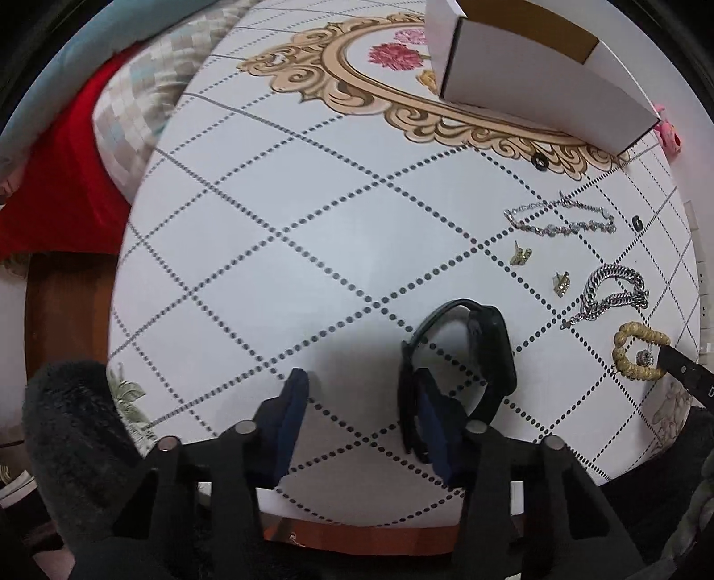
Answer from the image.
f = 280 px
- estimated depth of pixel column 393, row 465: 122 mm.
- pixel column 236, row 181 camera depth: 141 mm.
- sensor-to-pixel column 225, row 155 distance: 144 mm.
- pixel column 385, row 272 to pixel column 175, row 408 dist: 147 mm.
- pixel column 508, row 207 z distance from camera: 133 mm.
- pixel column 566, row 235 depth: 129 mm.
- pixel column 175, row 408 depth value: 129 mm.
